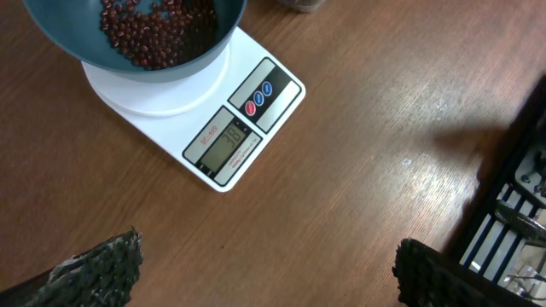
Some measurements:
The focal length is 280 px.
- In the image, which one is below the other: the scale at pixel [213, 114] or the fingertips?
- In the image, the fingertips are below the scale at pixel [213, 114].
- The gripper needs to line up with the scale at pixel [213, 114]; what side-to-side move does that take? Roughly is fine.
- For the scale: 6 centimeters to the left.
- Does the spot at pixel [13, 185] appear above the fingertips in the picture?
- Yes.
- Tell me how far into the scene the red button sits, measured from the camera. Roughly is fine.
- Around 30 centimeters.
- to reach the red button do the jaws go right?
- no
